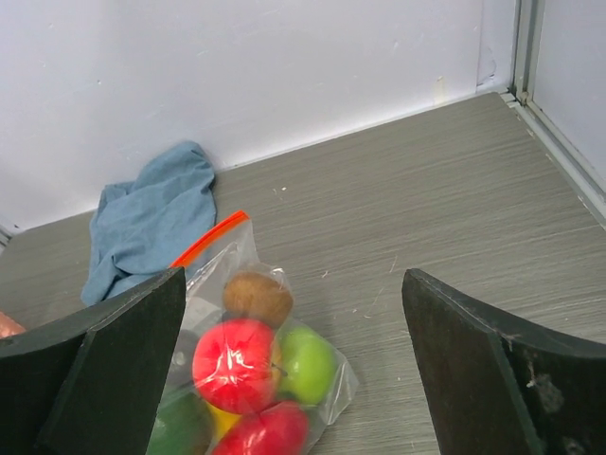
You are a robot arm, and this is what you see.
1. How long is the food at (253,294) at its longest point?
Approx. 66 millimetres.
2. Width of the food at (253,294) please.
Approx. 39 millimetres.
3. What's the depth of the red fruit at (275,431) in this frame?
Approx. 319 millimetres.
4. How far from the food at (253,294) is the red fruit at (275,431)?
Approx. 120 millimetres.
